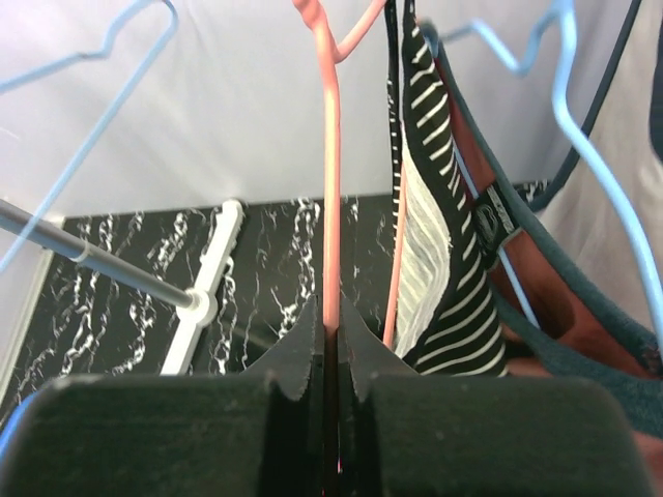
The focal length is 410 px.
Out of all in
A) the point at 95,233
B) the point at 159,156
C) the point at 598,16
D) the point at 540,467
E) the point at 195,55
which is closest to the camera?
the point at 540,467

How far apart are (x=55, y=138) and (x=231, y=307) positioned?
0.34 m

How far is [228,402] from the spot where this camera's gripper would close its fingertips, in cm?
11.4

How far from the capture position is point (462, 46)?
386 millimetres

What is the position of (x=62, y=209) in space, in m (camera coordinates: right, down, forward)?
(-0.525, -0.083, 0.773)

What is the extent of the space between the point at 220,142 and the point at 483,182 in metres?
0.42

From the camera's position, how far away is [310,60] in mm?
410

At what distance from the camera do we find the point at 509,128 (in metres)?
0.49

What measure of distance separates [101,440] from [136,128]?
58.1 centimetres

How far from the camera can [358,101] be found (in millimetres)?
464

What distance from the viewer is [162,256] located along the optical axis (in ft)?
2.33

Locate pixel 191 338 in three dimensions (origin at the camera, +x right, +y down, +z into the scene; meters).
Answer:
(-0.220, 0.129, 0.615)

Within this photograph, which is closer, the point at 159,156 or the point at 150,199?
the point at 159,156

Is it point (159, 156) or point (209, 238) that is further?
point (209, 238)

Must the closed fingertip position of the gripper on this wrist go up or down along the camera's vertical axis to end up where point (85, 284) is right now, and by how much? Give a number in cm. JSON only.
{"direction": "down", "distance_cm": 3.7}

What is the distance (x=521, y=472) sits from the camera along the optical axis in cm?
2.9

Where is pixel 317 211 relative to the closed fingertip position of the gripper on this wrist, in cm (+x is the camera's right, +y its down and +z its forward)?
(-2.8, -8.7, 52.0)

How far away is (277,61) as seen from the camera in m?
0.41

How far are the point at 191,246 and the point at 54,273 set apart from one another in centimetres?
28.6

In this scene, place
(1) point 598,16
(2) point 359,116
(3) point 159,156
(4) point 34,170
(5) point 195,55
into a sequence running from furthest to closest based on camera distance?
(4) point 34,170, (3) point 159,156, (2) point 359,116, (5) point 195,55, (1) point 598,16

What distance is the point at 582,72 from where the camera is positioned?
1.269 feet

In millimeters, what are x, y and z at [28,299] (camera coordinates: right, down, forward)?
(-572, 87, 747)

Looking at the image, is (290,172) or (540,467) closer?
(540,467)

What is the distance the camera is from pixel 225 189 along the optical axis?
0.67 m

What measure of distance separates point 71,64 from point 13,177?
355 millimetres

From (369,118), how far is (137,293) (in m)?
0.49

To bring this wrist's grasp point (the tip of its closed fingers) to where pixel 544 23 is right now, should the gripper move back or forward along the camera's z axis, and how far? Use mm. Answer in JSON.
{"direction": "forward", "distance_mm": 191}
